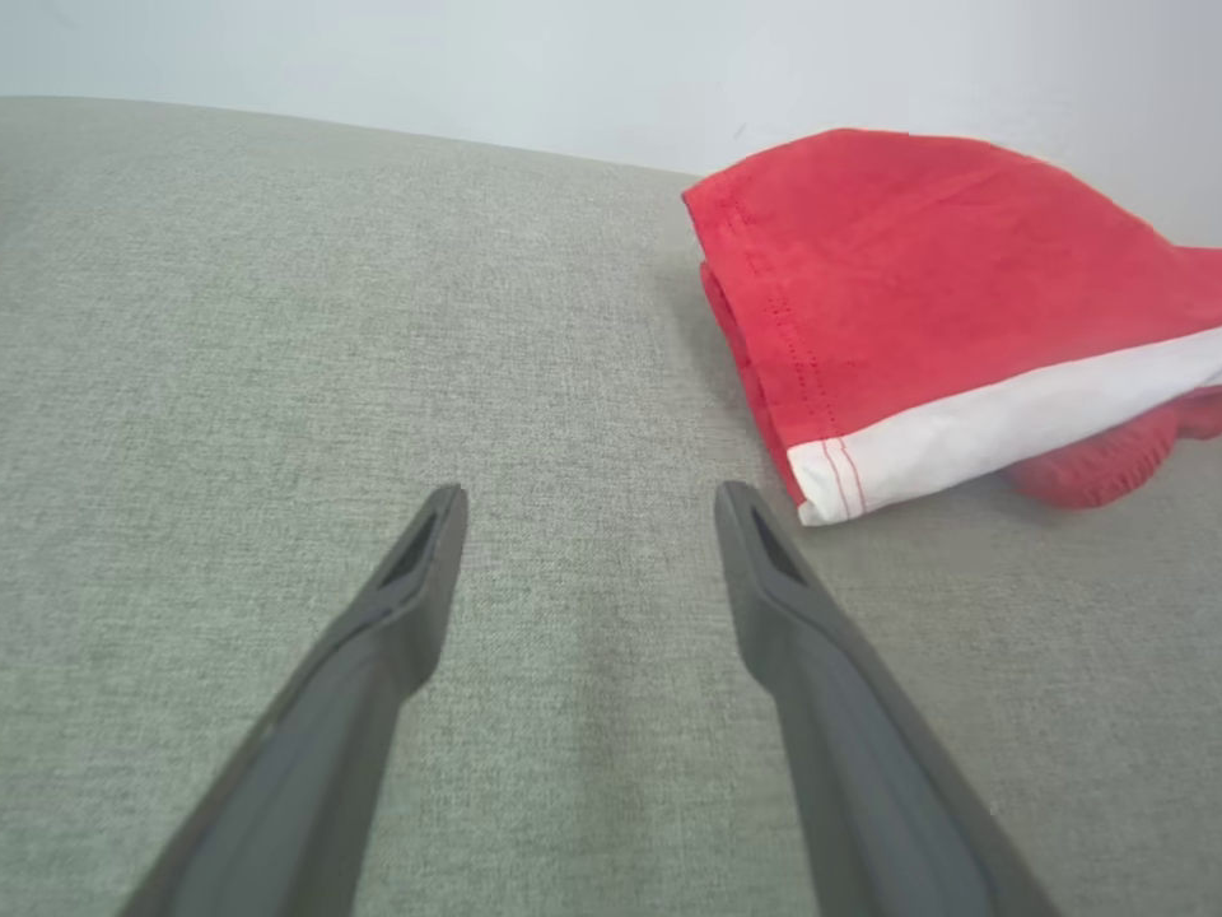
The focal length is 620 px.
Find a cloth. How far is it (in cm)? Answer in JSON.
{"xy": [970, 320], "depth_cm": 19.2}
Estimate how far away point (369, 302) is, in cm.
22.7
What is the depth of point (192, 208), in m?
0.255
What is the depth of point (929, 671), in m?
0.174
